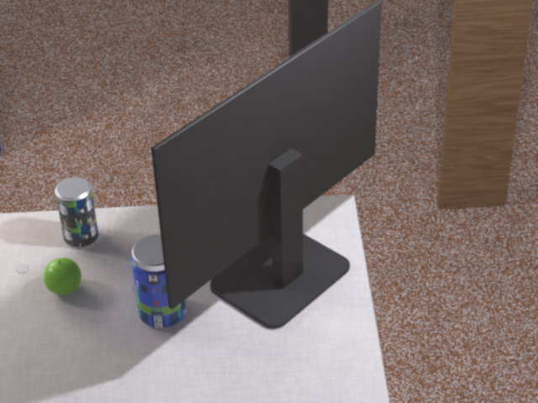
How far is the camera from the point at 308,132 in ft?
6.527

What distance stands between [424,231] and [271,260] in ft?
4.445

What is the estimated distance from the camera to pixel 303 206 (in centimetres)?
208.1

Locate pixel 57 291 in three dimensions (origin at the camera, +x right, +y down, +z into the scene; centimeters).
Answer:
(-37.1, 15.9, 208.3)

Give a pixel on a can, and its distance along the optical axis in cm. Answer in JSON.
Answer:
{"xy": [76, 211], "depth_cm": 214.6}

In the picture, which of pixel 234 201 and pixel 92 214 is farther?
pixel 92 214

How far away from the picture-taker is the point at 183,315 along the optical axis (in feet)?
6.735

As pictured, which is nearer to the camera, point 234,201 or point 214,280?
point 234,201

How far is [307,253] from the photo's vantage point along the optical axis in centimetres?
216.5

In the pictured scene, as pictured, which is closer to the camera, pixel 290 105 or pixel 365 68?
pixel 290 105

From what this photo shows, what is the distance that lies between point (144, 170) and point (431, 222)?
88.3 centimetres

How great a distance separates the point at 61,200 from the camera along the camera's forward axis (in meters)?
2.133

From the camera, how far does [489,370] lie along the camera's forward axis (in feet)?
9.701

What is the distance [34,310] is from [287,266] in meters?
0.452

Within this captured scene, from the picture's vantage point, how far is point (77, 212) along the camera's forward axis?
2.148 meters

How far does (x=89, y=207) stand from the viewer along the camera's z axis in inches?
85.00

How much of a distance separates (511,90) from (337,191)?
61.7 centimetres

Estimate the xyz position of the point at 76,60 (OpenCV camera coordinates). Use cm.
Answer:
(-65.8, -48.5, 406.8)
